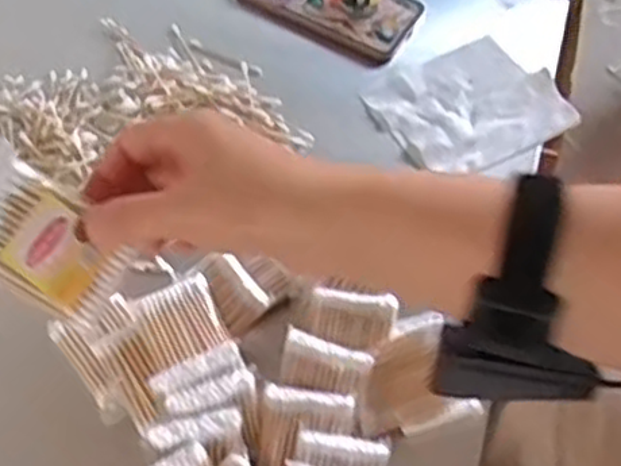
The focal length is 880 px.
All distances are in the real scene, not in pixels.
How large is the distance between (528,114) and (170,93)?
297 millimetres

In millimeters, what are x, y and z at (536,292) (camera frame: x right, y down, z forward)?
(87, 23, 345)

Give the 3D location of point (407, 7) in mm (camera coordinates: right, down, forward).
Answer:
(83, -196, 799)

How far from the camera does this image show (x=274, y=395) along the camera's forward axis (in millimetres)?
552

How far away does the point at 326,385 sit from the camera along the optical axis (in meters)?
0.57

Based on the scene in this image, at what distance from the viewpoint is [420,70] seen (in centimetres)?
77.0

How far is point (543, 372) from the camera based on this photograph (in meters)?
0.39

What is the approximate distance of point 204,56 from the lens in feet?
2.51

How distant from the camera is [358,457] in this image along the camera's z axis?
533mm

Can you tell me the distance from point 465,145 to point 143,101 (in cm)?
26.2

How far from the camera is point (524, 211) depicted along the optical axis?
353mm

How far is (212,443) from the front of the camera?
0.52 meters

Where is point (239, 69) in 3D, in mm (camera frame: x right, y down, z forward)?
(-60, -136, 748)

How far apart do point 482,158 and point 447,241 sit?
0.38 meters

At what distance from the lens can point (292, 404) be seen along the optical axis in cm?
55.1

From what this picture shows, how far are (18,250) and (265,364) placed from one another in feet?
0.97

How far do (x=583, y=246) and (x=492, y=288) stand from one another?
3.8cm
